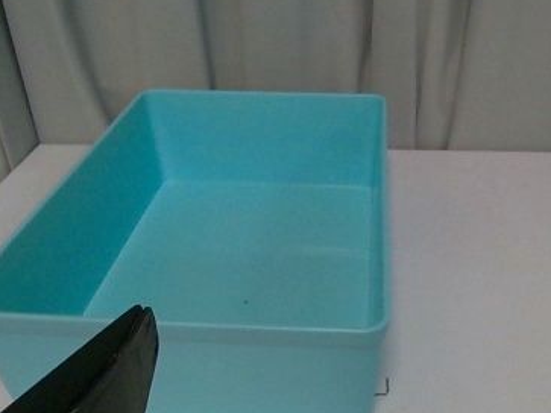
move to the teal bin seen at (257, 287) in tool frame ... Left: 3 in, then down: 10 in, then forward: 12 in.
